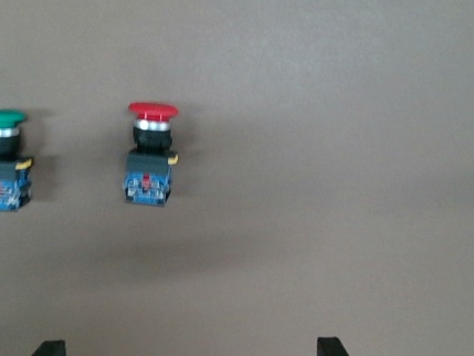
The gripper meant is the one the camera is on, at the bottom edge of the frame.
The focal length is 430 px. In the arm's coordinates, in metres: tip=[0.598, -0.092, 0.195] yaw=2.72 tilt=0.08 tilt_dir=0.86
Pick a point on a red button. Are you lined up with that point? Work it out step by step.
Red button: pixel (150, 155)
Where the gripper would land: (210, 213)
Gap right in the image ~ -0.045 m
Gap up in the image ~ 0.054 m
Image right, in the arm's axes = (cos(yaw), sin(yaw)) = (cos(2.72), sin(2.72)) = (-0.912, 0.409)
Image up, in the arm's axes = (-sin(yaw), cos(yaw)) = (-0.409, -0.912)
Move = gap right * image right + gap up * image up = -0.045 * (-0.912, 0.409) + 0.054 * (-0.409, -0.912) = (0.019, -0.068) m
New position = tip + move = (0.598, -0.092) + (0.019, -0.068) = (0.617, -0.160) m
Length of the move = sqrt(0.019**2 + (-0.068)**2) = 0.071 m
Lined up (within 0.02 m)? 0.071 >= 0.02, so no
